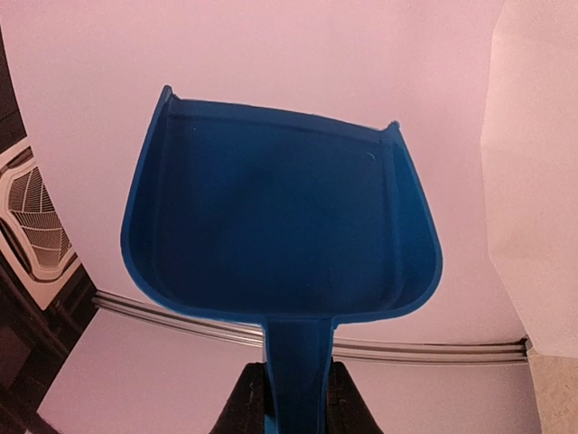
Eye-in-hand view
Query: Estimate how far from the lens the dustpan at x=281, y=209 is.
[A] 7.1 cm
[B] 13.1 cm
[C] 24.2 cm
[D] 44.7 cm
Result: B
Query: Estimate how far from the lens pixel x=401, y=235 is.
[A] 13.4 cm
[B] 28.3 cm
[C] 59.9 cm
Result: A
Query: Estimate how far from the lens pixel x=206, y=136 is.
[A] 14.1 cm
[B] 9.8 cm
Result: A
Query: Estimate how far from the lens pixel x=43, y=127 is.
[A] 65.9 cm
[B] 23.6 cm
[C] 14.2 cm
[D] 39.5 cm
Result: D
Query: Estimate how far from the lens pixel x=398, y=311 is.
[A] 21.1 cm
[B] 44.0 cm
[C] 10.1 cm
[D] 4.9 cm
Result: C
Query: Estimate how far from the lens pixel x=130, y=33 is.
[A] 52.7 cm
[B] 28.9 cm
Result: B
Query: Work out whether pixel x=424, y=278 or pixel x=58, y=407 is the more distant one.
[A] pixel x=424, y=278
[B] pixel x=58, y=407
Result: B
